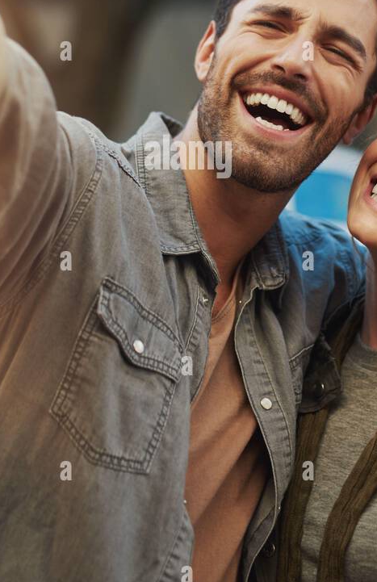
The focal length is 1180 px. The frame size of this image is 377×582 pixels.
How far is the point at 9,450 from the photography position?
181 cm

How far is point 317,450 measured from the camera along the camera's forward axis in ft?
7.42

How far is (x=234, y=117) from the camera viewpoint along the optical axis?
2.23 metres

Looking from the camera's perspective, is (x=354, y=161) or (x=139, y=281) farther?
(x=354, y=161)

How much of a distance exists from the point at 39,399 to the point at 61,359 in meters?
0.07

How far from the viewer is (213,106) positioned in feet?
7.44

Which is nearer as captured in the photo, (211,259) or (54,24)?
(211,259)

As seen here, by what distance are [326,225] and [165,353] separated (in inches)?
34.6

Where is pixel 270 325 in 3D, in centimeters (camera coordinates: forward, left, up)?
(230, -16, -7)

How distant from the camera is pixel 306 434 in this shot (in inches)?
89.6

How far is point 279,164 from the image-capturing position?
220 centimetres

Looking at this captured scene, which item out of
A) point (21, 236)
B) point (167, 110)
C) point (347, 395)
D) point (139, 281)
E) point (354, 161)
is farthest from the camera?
point (167, 110)

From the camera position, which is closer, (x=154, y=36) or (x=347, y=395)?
(x=347, y=395)

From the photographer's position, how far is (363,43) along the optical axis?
2341 millimetres

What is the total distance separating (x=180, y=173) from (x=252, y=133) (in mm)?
156

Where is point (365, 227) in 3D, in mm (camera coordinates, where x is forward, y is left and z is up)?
(2281, -342, 123)

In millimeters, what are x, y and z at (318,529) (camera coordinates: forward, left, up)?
(2165, -234, -428)

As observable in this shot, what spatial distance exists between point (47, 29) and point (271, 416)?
12.9 m

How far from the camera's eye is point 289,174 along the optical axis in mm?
2220

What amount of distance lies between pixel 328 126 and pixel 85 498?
911mm

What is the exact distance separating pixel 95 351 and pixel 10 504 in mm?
262

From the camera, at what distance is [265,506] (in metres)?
2.17

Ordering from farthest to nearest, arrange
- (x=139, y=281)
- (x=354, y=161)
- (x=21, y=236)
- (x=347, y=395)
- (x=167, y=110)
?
(x=167, y=110) → (x=354, y=161) → (x=347, y=395) → (x=139, y=281) → (x=21, y=236)
